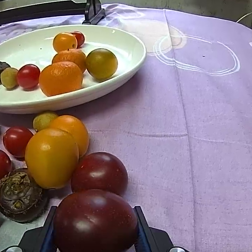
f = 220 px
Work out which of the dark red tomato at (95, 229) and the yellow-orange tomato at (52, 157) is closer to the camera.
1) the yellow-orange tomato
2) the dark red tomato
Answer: 2
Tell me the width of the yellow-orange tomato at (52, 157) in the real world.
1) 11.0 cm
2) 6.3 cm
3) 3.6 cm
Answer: 3
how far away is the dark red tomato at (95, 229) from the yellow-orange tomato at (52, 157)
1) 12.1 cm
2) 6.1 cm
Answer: 2
